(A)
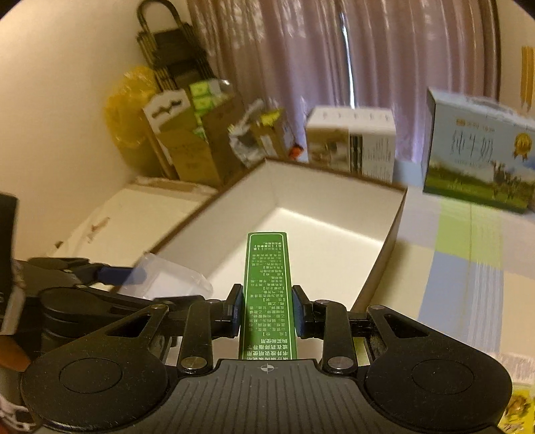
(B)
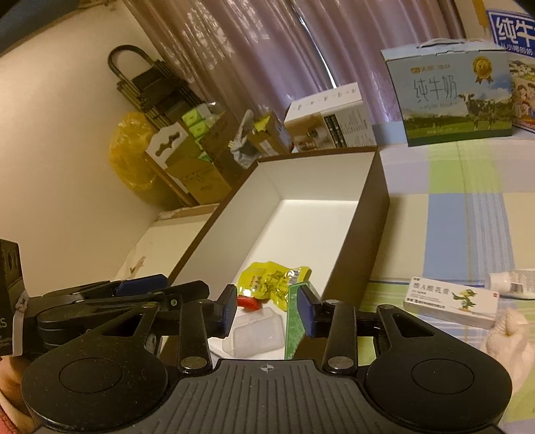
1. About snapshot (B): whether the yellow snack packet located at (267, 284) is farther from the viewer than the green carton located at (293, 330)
Yes.
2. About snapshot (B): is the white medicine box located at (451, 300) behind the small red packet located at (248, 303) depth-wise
No.
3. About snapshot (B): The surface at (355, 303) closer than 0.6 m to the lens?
Yes.
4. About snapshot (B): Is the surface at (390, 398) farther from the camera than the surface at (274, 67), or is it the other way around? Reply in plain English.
The farther one is the surface at (274, 67).
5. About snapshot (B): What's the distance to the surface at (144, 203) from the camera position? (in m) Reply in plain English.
Roughly 1.488 m from the viewpoint.
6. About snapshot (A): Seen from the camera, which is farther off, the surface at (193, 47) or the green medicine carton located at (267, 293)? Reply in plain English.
The surface at (193, 47) is the more distant one.
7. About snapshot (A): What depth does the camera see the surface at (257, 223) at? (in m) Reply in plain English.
Its depth is about 0.449 m.
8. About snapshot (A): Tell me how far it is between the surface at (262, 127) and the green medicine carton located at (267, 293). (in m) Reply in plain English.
roughly 0.958 m
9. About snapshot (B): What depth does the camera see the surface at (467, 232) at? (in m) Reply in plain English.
It's roughly 0.276 m from the lens.
